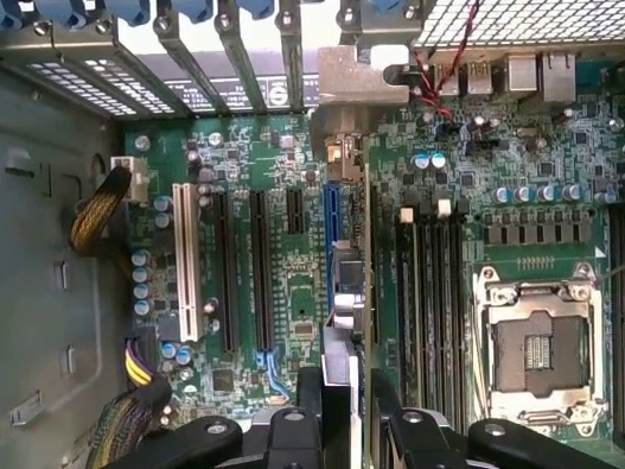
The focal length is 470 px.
Tell me the distance between the camera and the surface at (x=288, y=16). Reply in plain English.
=> The estimated depth of the surface at (x=288, y=16) from the camera is 15.2 cm.
Estimate depth: the surface at (x=452, y=209). Reply in plain English.
=> The camera depth at the surface at (x=452, y=209) is 25.9 cm.
closest to cam between the surface at (x=151, y=96) and the surface at (x=319, y=442)? Reply in plain English.
=> Looking at the surface at (x=151, y=96) and the surface at (x=319, y=442), the camera sits closer to the surface at (x=319, y=442).
Kindly provide the distance between the surface at (x=286, y=251) and the surface at (x=452, y=209). Reply in plain English.
=> The surface at (x=286, y=251) and the surface at (x=452, y=209) sit about 9.5 cm from each other.
What's the depth to the surface at (x=267, y=27)? Reply in plain English.
=> The camera depth at the surface at (x=267, y=27) is 15.6 cm.
How far does the camera sit from the surface at (x=469, y=395)? Reply in plain English.
=> The depth of the surface at (x=469, y=395) is 26.8 cm.
Where along the depth axis is the surface at (x=286, y=251), counting from the camera? Reply in plain English.
=> The distance from the camera to the surface at (x=286, y=251) is 26.4 cm.
